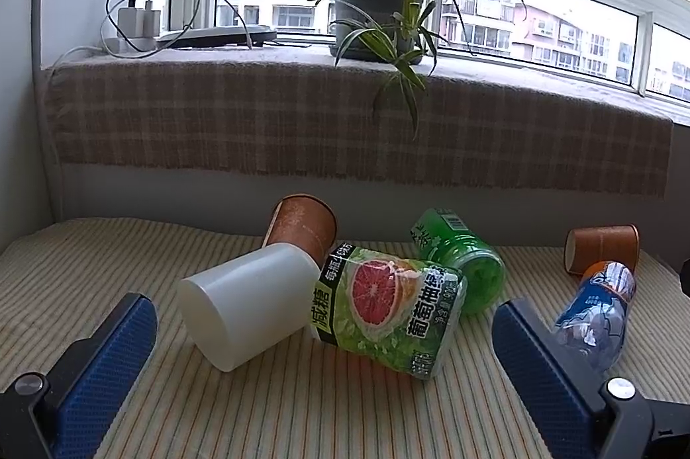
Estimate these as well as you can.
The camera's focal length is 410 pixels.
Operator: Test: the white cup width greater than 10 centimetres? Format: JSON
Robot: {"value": false}
